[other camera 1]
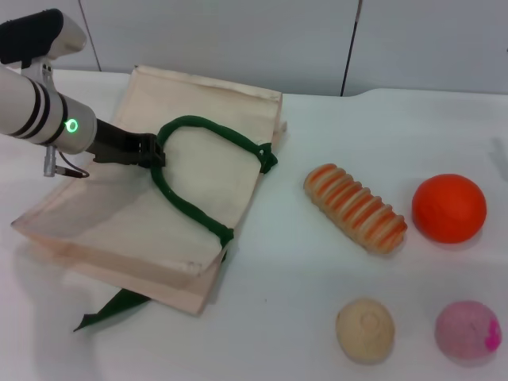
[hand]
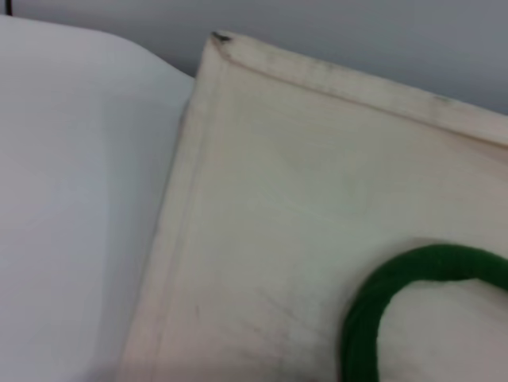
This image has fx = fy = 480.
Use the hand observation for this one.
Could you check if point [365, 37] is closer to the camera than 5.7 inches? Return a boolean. false
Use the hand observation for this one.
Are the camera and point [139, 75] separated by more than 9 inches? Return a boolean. true
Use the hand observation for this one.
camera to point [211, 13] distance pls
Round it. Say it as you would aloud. twelve inches
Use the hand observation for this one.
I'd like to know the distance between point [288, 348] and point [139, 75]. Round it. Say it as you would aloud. seven inches
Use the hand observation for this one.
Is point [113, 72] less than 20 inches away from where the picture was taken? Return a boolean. true
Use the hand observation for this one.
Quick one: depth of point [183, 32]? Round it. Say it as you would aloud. thirteen inches
